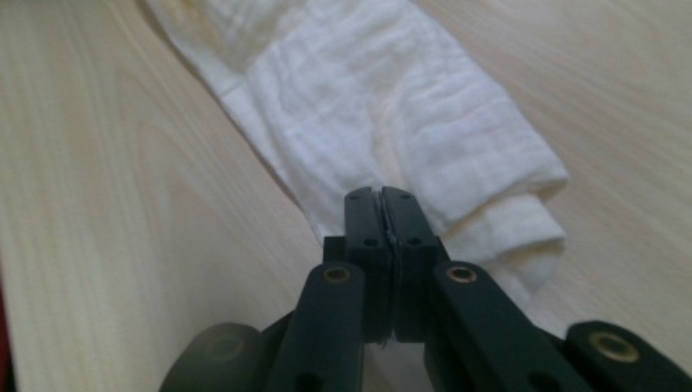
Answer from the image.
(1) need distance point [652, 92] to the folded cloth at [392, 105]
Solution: 9.1 centimetres
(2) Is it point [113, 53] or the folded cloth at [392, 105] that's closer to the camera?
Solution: the folded cloth at [392, 105]
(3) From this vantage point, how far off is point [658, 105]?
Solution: 12.1 centimetres
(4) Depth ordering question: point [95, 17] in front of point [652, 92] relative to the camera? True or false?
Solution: false
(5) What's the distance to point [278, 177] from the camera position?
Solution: 12.7 centimetres
